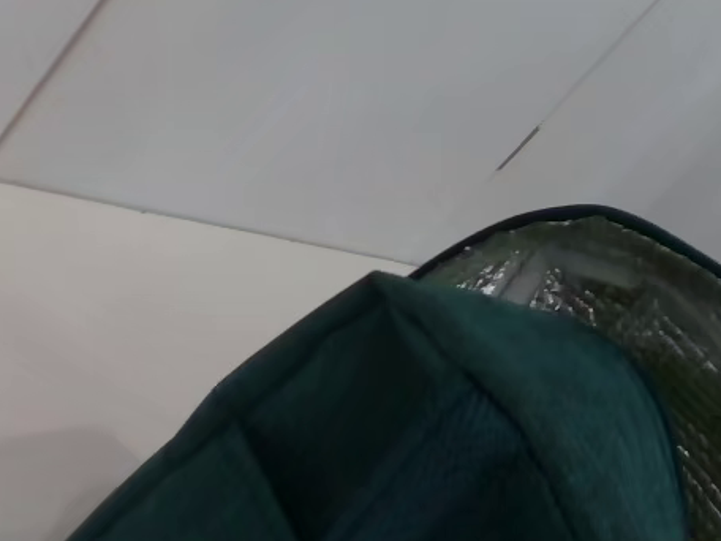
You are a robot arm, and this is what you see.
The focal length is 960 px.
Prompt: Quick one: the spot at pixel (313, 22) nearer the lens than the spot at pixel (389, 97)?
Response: Yes

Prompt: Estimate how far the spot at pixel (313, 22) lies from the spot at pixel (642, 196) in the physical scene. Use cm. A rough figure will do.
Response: 54 cm

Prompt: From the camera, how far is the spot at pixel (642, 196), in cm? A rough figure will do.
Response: 93 cm

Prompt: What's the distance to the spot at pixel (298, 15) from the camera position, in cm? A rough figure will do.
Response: 47 cm

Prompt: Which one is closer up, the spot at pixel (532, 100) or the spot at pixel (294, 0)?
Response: The spot at pixel (294, 0)

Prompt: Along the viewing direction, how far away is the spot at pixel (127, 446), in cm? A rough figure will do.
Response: 38 cm

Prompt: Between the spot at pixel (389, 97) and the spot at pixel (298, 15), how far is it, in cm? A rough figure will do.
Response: 11 cm

